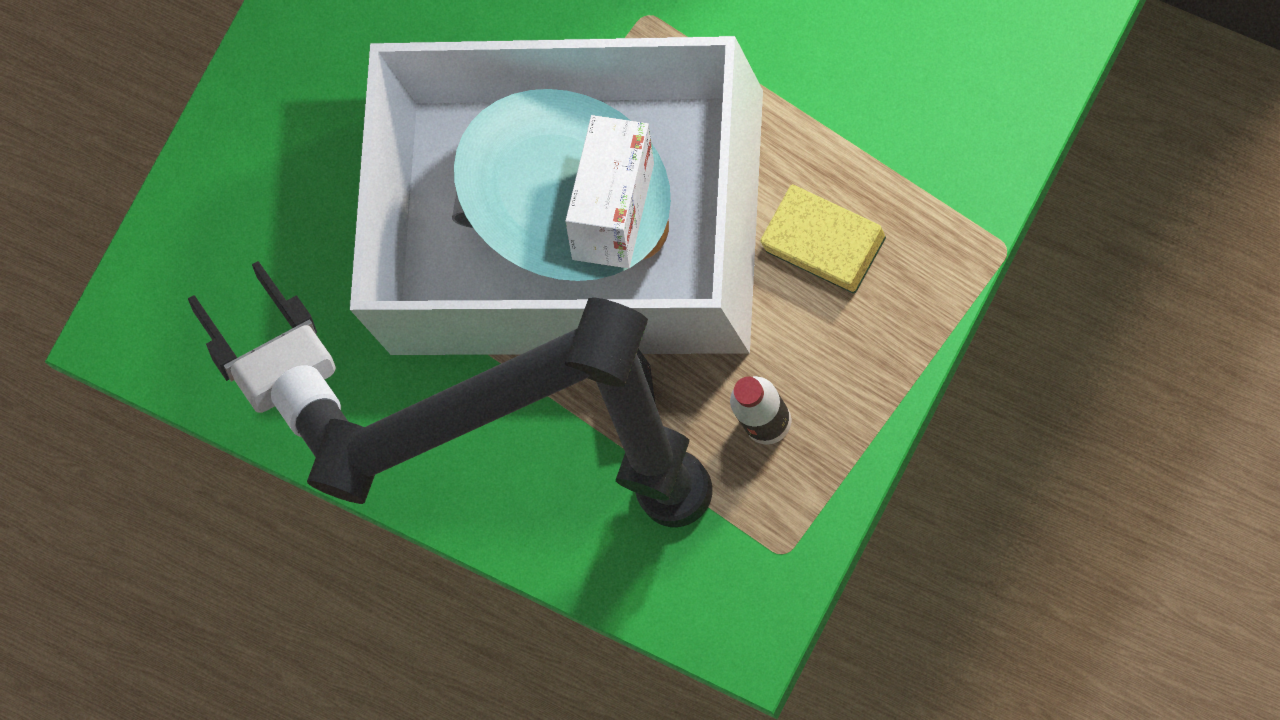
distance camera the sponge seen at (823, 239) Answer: about 4.70 m
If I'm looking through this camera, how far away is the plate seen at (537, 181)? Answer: about 4.69 m
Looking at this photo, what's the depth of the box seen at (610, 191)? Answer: about 4.58 m
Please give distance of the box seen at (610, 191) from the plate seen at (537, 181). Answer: about 0.14 m
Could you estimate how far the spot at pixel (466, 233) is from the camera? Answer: about 4.82 m
